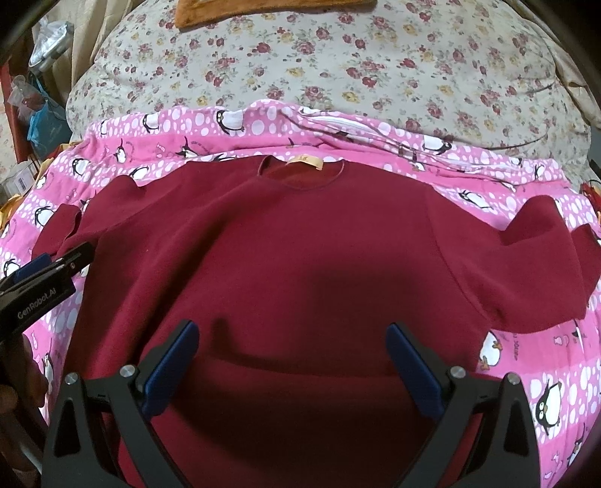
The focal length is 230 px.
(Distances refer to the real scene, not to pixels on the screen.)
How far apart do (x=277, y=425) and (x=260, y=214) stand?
165 mm

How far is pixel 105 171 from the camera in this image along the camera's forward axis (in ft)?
1.138

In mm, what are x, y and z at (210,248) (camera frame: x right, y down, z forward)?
(-64, -7, 178)

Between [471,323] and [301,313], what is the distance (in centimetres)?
11.9

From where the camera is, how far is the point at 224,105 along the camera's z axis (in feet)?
1.052

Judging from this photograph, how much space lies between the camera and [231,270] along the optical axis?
16.3cm

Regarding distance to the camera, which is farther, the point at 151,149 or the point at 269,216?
the point at 151,149

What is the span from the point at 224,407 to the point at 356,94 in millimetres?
401

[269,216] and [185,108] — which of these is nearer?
[269,216]

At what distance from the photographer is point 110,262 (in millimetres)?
167

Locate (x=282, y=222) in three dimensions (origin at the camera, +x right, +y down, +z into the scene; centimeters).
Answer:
(-0.7, -2.9, 19.5)

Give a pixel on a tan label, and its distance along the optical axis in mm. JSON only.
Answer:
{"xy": [307, 160], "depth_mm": 282}

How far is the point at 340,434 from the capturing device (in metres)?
0.090

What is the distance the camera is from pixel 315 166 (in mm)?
280

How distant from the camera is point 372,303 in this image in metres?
0.140

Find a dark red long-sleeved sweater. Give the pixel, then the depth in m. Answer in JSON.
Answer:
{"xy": [293, 255], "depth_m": 0.170}

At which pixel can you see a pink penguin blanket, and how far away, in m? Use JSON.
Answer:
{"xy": [157, 146], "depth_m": 0.355}

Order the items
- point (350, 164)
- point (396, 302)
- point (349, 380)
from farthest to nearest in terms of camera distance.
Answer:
point (350, 164), point (396, 302), point (349, 380)

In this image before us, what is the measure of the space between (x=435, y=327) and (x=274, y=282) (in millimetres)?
112

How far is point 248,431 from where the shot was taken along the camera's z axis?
0.093 m
